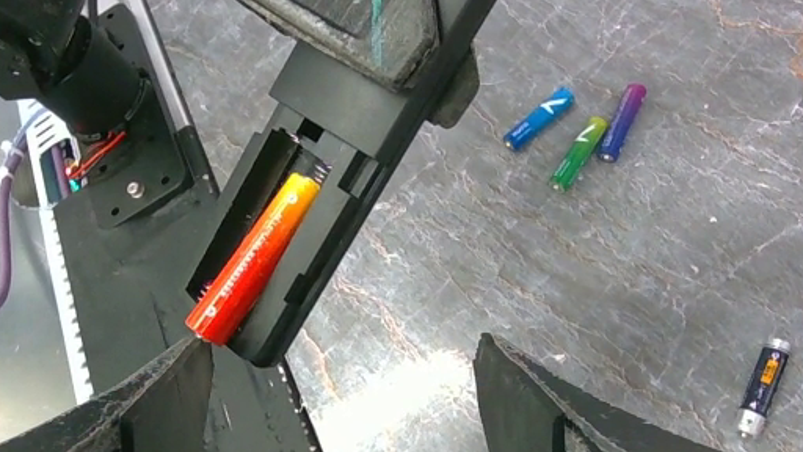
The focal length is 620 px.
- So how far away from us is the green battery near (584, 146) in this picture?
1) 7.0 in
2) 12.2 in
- 2
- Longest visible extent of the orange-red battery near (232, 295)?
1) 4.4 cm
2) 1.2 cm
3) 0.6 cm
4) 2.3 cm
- 1
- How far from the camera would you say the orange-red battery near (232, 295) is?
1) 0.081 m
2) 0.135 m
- 2
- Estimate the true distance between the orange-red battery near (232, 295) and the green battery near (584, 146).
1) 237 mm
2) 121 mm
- 1
